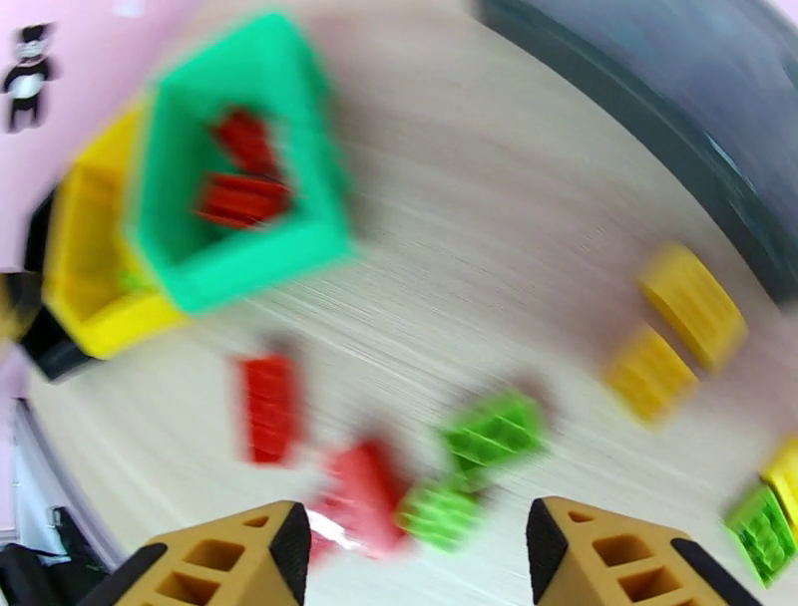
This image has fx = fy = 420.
<question>Could you check whether the gripper is right or left of the yellow lego @ (679,287) in this image?</question>
<answer>left</answer>
<question>If the gripper moves to the left, does it get farther from the small light green lego @ (439,514)? Return a boolean.</question>
<answer>true</answer>
<question>Moving 6 cm along the pointing direction, do the gripper's fingertips overshoot the yellow lego @ (679,287)? Return a boolean.</question>
<answer>false</answer>
<question>The yellow lego @ (679,287) won't move. To reach it, does the small light green lego @ (439,514) go up or down in the image?</question>
<answer>up</answer>
